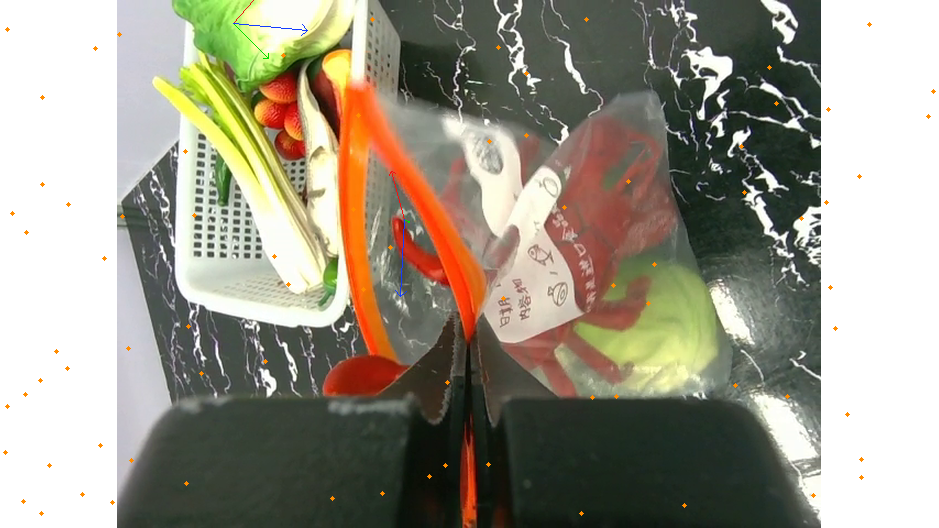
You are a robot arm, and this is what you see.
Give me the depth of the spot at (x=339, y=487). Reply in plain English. In camera coordinates, the spot at (x=339, y=487) has a depth of 30 millimetres.
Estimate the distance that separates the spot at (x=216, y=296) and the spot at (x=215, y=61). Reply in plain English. The straight-line distance between the spot at (x=216, y=296) and the spot at (x=215, y=61) is 267 millimetres.
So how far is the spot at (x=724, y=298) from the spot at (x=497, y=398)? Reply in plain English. The 3D distance between the spot at (x=724, y=298) and the spot at (x=497, y=398) comes to 318 millimetres.
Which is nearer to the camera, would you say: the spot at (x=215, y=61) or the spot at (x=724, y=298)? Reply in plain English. In the depth comparison of the spot at (x=215, y=61) and the spot at (x=724, y=298), the closer one is the spot at (x=724, y=298).
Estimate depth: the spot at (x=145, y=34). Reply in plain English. The depth of the spot at (x=145, y=34) is 505 millimetres.
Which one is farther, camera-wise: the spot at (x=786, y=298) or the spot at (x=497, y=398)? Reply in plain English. Depth comparison of the spot at (x=786, y=298) and the spot at (x=497, y=398): the farther is the spot at (x=786, y=298).
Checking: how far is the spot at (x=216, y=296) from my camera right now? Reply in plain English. The spot at (x=216, y=296) lies at roughly 461 millimetres from the camera.
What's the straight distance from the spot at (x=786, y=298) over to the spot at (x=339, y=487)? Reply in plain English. As the crow flies, the spot at (x=786, y=298) to the spot at (x=339, y=487) is 372 millimetres.
